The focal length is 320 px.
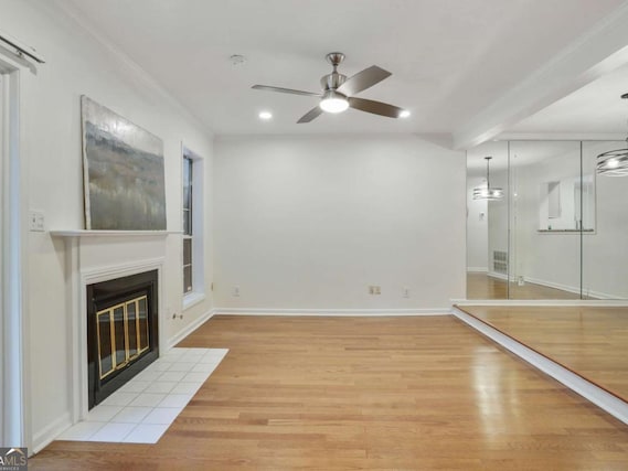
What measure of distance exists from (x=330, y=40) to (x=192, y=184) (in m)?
2.91

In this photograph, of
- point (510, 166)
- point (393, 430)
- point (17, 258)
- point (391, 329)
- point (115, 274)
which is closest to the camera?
point (17, 258)

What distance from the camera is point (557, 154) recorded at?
522 centimetres

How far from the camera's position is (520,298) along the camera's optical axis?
5.01 m

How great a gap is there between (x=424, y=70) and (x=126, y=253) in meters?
3.04

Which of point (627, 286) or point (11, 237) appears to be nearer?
point (11, 237)

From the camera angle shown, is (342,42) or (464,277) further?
(464,277)

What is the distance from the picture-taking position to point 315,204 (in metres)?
4.87

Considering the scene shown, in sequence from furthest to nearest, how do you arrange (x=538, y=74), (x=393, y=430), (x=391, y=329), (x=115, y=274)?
(x=391, y=329) > (x=538, y=74) > (x=115, y=274) > (x=393, y=430)

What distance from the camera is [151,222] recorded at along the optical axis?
3008 millimetres

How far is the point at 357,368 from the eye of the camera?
297cm

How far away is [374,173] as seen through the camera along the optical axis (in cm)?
486

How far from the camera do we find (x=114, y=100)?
255cm

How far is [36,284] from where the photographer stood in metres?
1.80

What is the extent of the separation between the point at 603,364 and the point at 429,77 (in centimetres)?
294

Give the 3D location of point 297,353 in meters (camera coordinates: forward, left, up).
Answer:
(3.34, 0.18, -1.24)

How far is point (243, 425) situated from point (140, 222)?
6.19ft

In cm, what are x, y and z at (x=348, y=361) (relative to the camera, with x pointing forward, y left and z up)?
(315, -34, -124)

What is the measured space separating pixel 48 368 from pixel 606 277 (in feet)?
22.3

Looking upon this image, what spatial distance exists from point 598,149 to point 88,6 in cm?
655

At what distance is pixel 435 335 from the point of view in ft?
12.8

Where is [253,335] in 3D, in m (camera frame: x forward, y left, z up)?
(3.89, 0.75, -1.23)

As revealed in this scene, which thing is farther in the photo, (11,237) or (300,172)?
(300,172)
